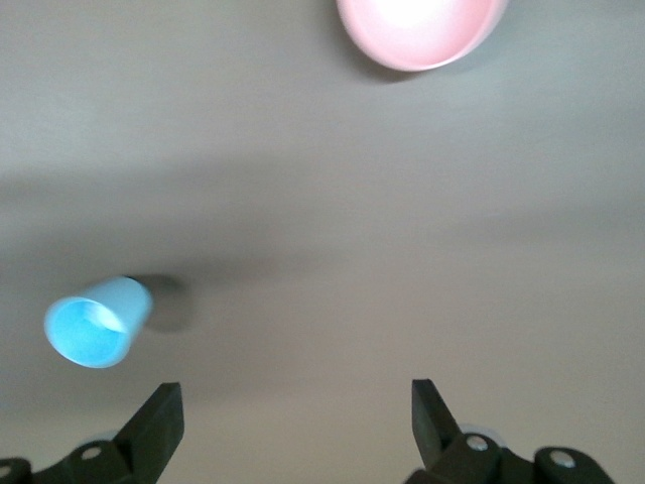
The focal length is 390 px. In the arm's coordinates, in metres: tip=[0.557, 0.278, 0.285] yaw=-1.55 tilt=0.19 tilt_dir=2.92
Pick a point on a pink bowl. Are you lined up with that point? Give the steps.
Pink bowl: pixel (404, 34)
Spot straight below the gripper: (324, 222)
Gap right in the picture ≈ 0.077 m
Gap up in the picture ≈ 0.184 m
Picture right, in the arm's axes = (cos(yaw), sin(yaw)) = (cos(-1.55), sin(-1.55)) = (0.021, -1.000)
Picture up, in the arm's axes = (-sin(yaw), cos(yaw)) = (1.000, 0.021)
Move = gap right × picture right + gap up × picture up = 0.077 × (0.021, -1.000) + 0.184 × (1.000, 0.021) = (0.186, -0.073) m
Goal = tip + move = (0.557, 0.278) + (0.186, -0.073) = (0.743, 0.205) m
Distance to move = √(0.186² + (-0.073)²) = 0.200 m
Lined up (within 0.02 m)? 0.200 ≥ 0.02, so no
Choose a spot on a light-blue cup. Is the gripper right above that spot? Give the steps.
Light-blue cup: pixel (93, 327)
Spot straight below the gripper: (324, 222)
Gap right in the picture ≈ -0.248 m
Gap up in the picture ≈ -0.102 m
Picture right, in the arm's axes = (cos(yaw), sin(yaw)) = (cos(-1.55), sin(-1.55)) = (0.021, -1.000)
Picture up, in the arm's axes = (-sin(yaw), cos(yaw)) = (1.000, 0.021)
Move = gap right × picture right + gap up × picture up = -0.248 × (0.021, -1.000) + (-0.102) × (1.000, 0.021) = (-0.107, 0.246) m
Goal = tip + move = (0.557, 0.278) + (-0.107, 0.246) = (0.450, 0.524) m
Distance to move = √((-0.107)² + 0.246²) = 0.268 m
Lined up (within 0.02 m)? 0.268 ≥ 0.02, so no
